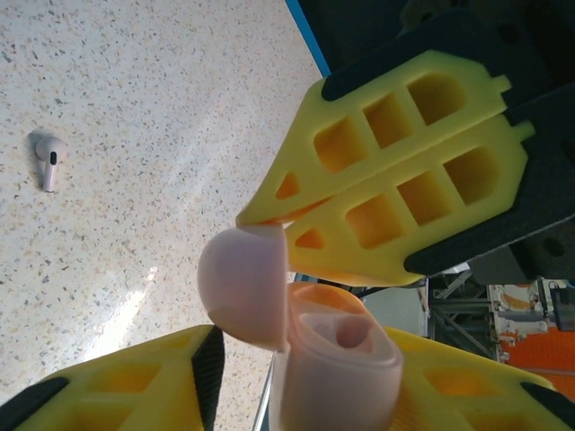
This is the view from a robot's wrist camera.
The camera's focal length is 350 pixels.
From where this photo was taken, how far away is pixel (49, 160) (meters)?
0.198 meters

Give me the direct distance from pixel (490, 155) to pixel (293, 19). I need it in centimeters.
52.3 centimeters

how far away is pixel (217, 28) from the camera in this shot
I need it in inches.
14.3 inches

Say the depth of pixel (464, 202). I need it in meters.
0.077 meters

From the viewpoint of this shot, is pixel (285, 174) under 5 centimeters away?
no

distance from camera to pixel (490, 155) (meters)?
0.074 meters

